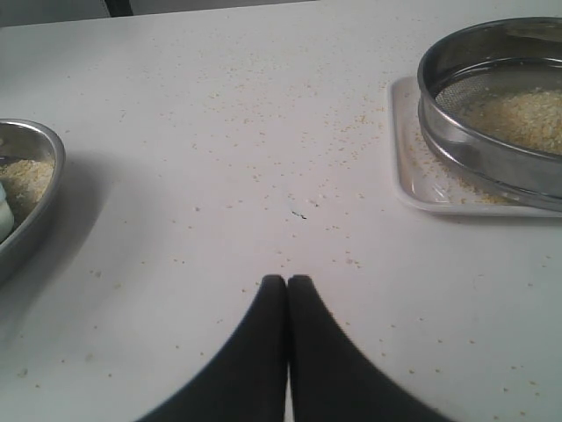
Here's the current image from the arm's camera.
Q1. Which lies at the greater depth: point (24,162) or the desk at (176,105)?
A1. desk at (176,105)

